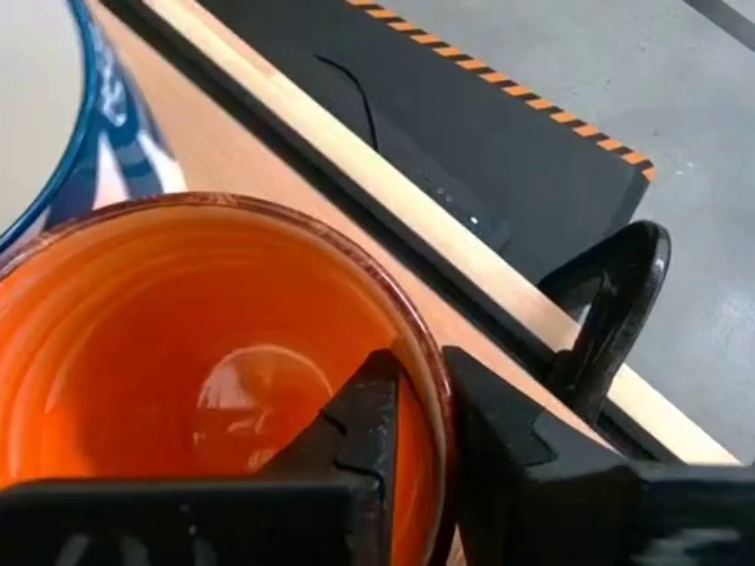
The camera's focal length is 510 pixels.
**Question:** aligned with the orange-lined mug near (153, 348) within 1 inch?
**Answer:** nope

